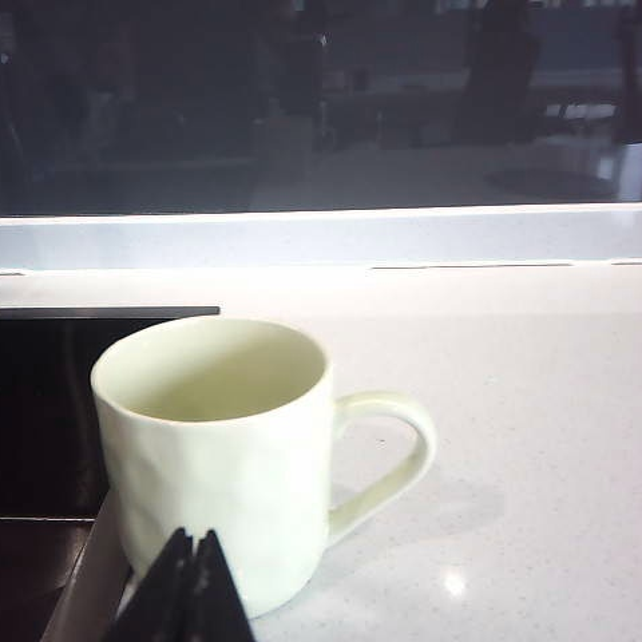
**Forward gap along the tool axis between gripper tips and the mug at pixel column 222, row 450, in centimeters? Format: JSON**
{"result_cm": 8}

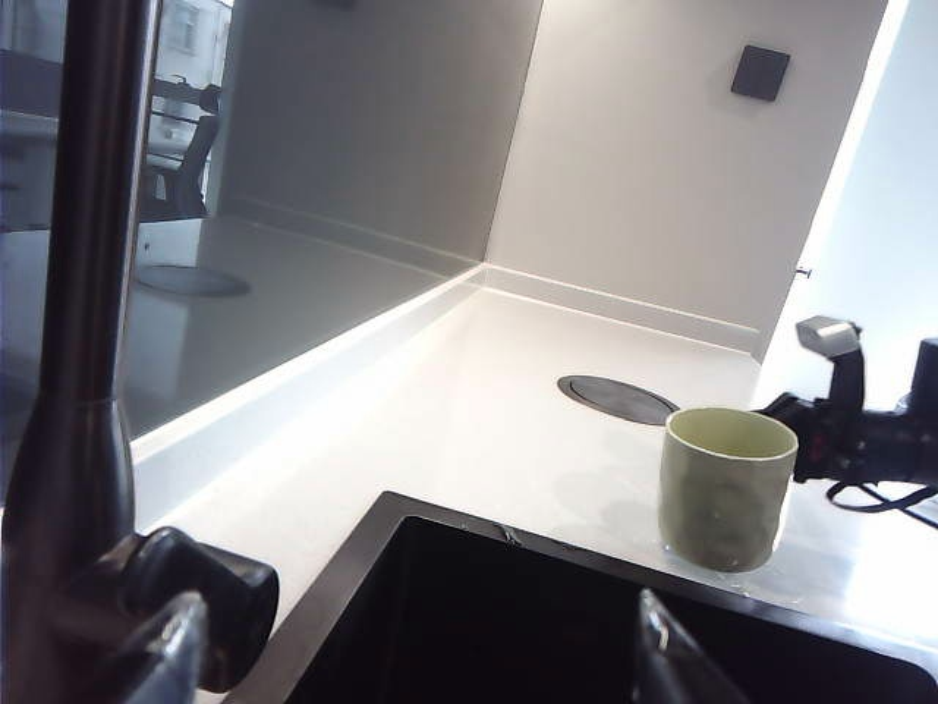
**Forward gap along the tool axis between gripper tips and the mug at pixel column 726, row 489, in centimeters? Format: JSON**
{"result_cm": 29}

